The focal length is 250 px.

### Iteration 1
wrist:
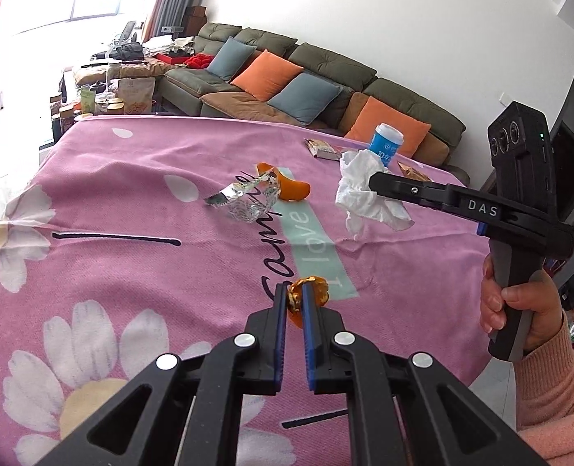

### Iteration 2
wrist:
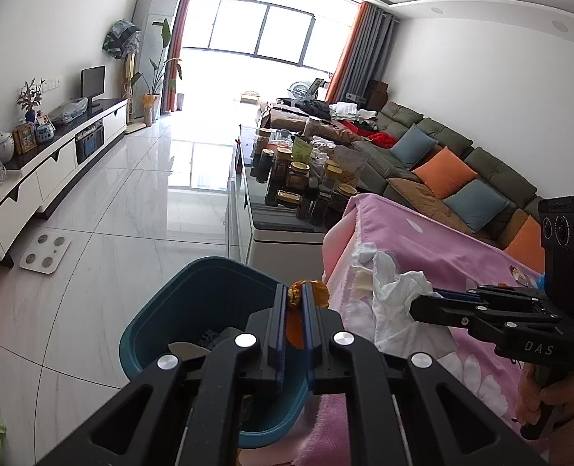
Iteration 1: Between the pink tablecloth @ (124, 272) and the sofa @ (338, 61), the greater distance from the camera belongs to the sofa.
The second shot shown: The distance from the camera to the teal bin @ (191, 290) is 29.6 cm.
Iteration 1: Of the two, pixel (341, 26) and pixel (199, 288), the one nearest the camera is pixel (199, 288).
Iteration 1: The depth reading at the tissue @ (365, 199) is 17.6 cm.
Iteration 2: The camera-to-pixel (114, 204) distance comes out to 130.8 cm.
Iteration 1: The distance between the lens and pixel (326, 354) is 7.6 cm.
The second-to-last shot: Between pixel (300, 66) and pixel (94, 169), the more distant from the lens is pixel (300, 66).
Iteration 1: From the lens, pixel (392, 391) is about 6.5 cm away.
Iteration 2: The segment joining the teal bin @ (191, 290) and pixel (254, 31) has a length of 484.4 cm.
